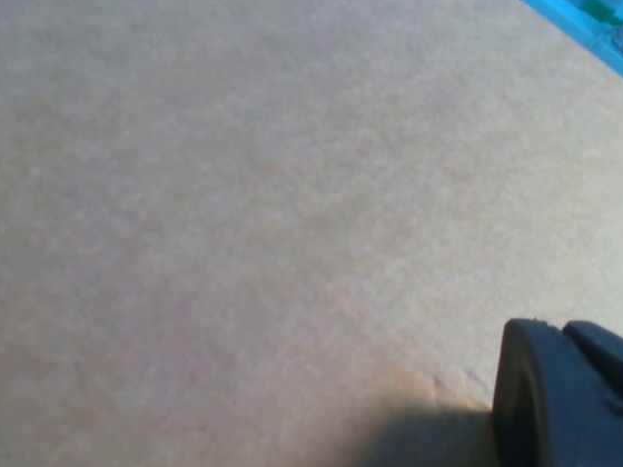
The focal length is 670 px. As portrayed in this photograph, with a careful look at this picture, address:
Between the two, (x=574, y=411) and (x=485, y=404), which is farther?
(x=485, y=404)

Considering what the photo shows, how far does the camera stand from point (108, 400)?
4.05 inches

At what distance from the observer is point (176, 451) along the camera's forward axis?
0.102 meters

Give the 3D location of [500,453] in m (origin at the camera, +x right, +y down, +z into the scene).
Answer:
(0.031, 0.037, 0.114)

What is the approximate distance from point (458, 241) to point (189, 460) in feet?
0.259

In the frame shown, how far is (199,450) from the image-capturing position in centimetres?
10.3

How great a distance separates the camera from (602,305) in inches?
6.11

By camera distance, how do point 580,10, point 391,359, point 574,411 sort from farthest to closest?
1. point 580,10
2. point 391,359
3. point 574,411

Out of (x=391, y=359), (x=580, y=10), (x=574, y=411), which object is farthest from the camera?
(x=580, y=10)

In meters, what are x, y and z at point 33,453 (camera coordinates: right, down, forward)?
(-0.039, 0.031, 0.095)

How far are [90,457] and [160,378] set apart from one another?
0.016 m

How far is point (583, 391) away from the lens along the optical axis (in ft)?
0.303

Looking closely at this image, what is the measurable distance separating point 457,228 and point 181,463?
0.273ft

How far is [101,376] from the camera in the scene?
105mm

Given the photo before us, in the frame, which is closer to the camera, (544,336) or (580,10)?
(544,336)

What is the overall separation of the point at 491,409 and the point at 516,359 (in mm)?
21

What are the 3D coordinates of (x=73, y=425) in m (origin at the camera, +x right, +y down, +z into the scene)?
(-0.035, 0.028, 0.099)

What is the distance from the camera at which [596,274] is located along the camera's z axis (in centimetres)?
16.2

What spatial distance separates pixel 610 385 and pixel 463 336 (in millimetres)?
41

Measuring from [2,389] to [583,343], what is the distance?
88 mm

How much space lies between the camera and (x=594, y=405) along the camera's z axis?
8.9 cm

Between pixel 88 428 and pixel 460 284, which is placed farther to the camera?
pixel 460 284

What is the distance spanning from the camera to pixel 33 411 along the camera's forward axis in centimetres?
9.8
